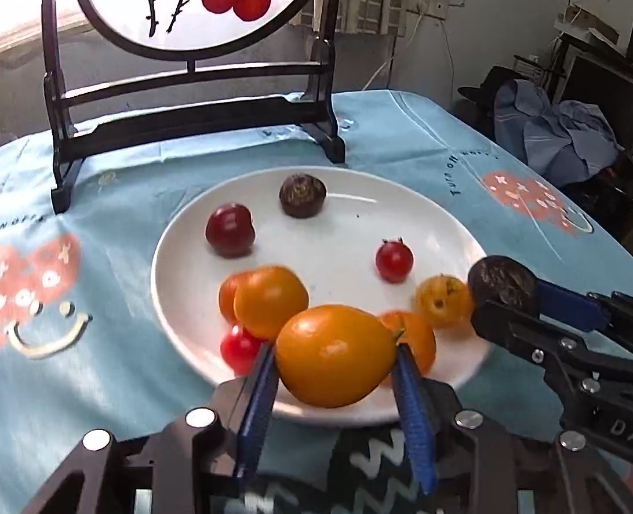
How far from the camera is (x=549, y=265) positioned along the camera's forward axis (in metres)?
0.303

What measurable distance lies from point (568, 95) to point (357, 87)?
3.045 feet

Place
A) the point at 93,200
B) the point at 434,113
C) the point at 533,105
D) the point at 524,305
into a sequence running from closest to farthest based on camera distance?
the point at 524,305 < the point at 93,200 < the point at 434,113 < the point at 533,105

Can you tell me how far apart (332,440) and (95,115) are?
1.049 metres

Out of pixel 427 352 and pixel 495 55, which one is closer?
pixel 427 352

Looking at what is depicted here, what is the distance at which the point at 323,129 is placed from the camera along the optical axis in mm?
455

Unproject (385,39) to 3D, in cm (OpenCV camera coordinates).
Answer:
(21.6, -70.7, 98.4)

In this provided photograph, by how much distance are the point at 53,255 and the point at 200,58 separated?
266 millimetres

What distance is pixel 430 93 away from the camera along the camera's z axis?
118.2 cm

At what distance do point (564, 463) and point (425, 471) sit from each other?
0.031m

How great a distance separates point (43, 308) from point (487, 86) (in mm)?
1318

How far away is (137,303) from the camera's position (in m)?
0.239

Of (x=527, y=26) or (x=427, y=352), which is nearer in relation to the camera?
(x=427, y=352)

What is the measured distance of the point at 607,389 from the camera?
0.079 meters

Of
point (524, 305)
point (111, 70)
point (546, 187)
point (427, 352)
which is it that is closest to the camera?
point (524, 305)

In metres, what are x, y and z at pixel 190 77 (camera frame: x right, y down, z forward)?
(-0.150, -0.210, 0.361)

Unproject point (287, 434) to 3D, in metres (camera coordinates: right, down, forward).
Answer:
(-0.017, 0.099, 0.181)

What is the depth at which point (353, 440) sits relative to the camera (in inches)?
7.11

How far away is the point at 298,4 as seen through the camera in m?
0.329

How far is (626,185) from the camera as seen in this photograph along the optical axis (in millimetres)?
726

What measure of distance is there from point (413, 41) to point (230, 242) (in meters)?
1.119

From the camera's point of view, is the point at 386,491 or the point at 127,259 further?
the point at 127,259

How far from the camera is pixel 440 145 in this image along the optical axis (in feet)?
1.552
